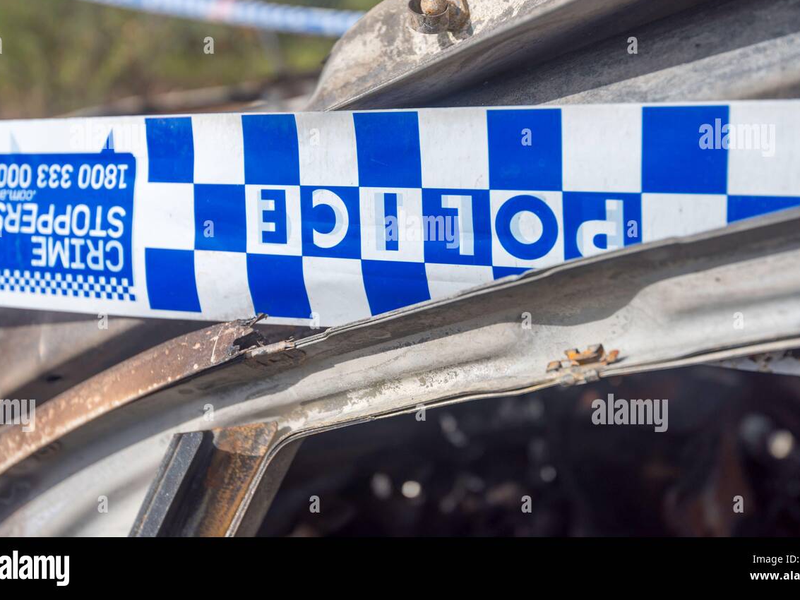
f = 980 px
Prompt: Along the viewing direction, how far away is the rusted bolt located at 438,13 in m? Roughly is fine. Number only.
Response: 0.33

